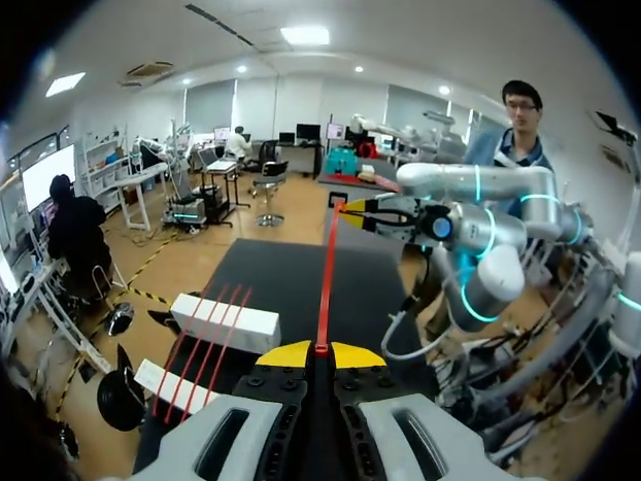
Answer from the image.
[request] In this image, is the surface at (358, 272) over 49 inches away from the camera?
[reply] no
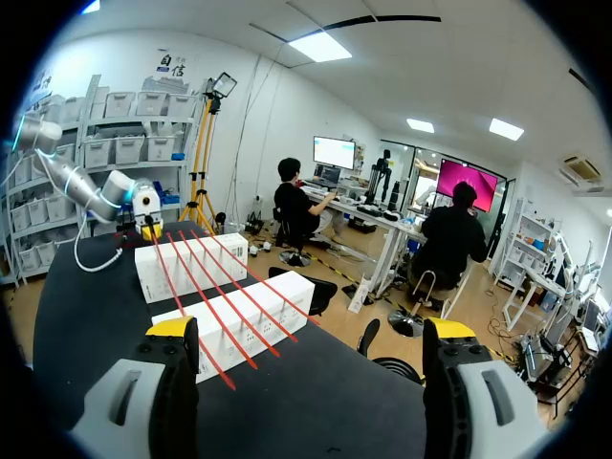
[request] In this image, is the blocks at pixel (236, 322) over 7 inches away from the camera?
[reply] yes
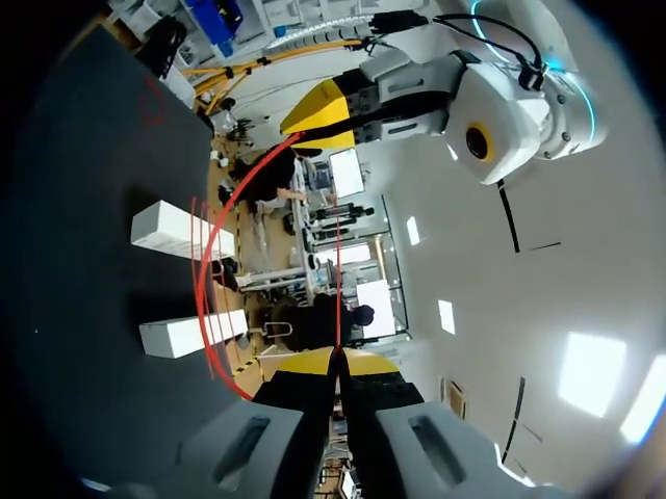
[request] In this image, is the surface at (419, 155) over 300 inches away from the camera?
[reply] no
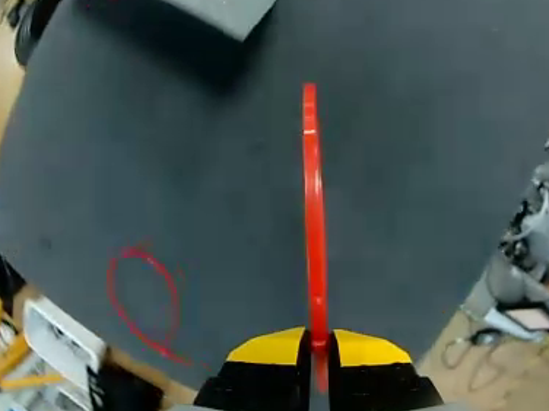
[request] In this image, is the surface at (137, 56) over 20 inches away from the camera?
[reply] no
